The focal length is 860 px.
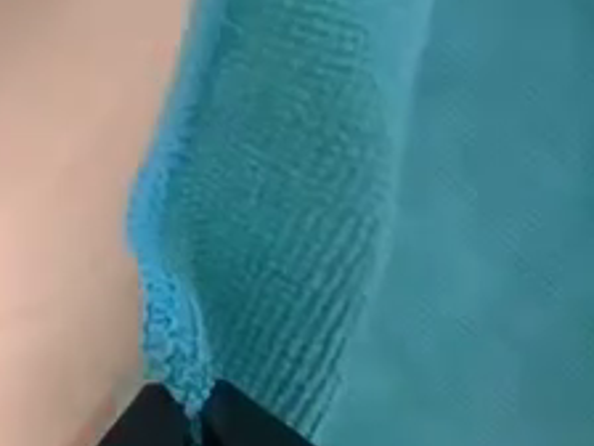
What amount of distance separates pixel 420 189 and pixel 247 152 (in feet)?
0.215

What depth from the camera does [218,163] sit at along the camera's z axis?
124 mm

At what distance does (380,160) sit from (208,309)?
0.038m

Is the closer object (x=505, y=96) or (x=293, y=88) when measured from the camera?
(x=293, y=88)

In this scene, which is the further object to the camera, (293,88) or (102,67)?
(102,67)

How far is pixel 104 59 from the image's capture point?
0.191 m

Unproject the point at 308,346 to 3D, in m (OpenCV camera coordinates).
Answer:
(0.001, 0.018, 0.124)

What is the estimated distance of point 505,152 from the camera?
0.192 meters

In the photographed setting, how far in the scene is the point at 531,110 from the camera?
0.639ft

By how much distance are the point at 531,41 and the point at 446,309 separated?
0.193 ft

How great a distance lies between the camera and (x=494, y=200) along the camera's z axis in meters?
0.191

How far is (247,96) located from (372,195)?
25 millimetres

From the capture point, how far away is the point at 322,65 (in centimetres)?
13.7

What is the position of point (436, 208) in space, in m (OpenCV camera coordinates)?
(0.027, -0.003, 0.186)

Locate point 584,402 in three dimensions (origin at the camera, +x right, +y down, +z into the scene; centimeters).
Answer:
(5.7, 3.7, 19.1)

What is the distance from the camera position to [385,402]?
0.583 feet

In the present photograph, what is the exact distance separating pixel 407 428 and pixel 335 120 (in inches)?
2.86

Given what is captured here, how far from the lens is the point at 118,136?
188 millimetres

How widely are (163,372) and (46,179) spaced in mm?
92

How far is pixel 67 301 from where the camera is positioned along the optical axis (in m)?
0.179
